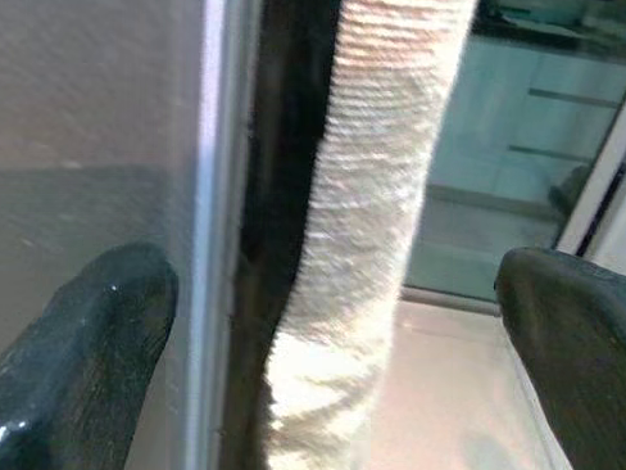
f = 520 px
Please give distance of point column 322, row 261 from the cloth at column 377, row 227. 13 mm
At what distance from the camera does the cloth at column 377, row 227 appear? 103 mm
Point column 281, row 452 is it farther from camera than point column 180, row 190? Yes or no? Yes
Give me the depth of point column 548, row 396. 88 mm
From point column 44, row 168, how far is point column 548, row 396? 100 mm
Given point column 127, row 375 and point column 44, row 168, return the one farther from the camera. Point column 44, row 168
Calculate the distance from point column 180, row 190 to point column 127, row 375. 36 mm
